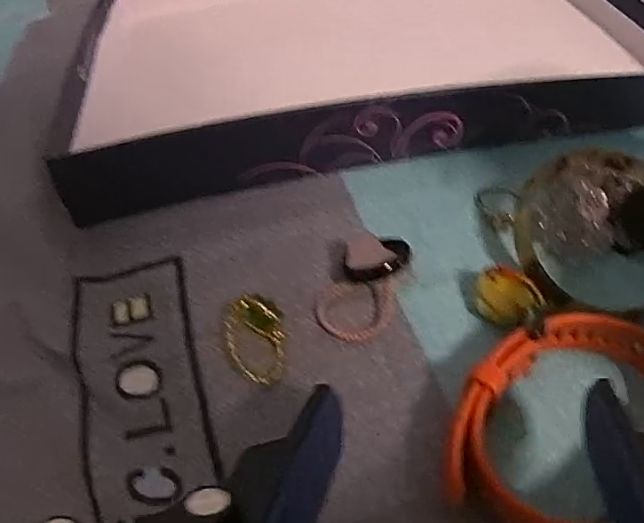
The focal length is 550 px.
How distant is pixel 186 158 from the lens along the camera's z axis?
18.1cm

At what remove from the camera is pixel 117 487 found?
0.425ft

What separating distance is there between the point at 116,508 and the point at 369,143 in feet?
0.475

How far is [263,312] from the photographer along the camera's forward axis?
6.12 inches

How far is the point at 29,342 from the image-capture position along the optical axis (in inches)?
6.29

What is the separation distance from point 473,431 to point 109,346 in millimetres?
108

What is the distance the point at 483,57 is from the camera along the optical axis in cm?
25.4

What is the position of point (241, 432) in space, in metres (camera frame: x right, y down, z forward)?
(-0.023, 0.045, 0.139)

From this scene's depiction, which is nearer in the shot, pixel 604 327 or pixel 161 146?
pixel 604 327

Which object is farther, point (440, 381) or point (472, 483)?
point (440, 381)

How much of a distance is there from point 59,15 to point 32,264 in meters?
0.229

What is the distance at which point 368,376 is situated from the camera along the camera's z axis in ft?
0.486

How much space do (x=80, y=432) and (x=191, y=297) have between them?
0.055 meters

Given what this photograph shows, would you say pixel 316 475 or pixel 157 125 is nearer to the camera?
pixel 316 475

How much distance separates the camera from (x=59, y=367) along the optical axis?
15.4cm

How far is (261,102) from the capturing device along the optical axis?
0.231m

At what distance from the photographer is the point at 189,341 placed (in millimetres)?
158

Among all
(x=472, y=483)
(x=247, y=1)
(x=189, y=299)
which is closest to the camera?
(x=472, y=483)

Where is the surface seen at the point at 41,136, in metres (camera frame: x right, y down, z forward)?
(-0.135, -0.056, 0.228)

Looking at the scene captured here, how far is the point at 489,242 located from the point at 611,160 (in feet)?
0.168

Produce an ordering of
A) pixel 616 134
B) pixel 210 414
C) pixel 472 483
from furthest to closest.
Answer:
pixel 616 134
pixel 210 414
pixel 472 483

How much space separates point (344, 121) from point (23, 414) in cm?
14.2

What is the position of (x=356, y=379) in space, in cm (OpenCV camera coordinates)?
(0.9, 3.2, 14.8)
